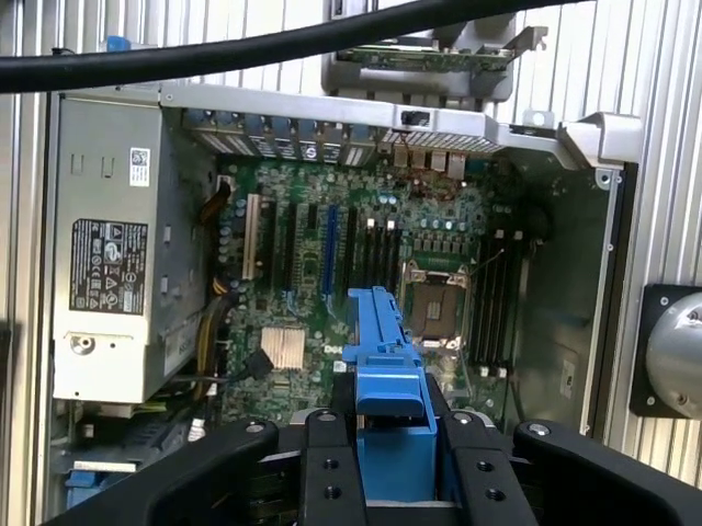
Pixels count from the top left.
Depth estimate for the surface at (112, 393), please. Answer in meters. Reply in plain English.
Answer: The depth of the surface at (112, 393) is 0.308 m.
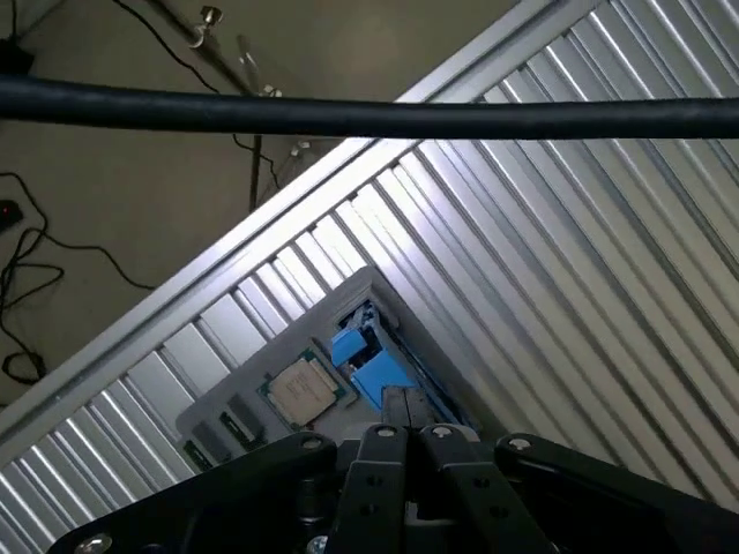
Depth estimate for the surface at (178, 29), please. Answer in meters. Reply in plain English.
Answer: The depth of the surface at (178, 29) is 0.492 m.
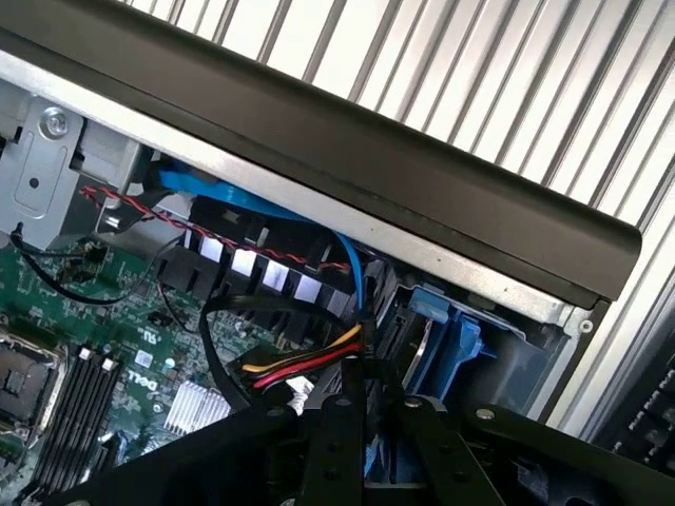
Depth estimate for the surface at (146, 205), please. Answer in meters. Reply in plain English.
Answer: The depth of the surface at (146, 205) is 0.205 m.
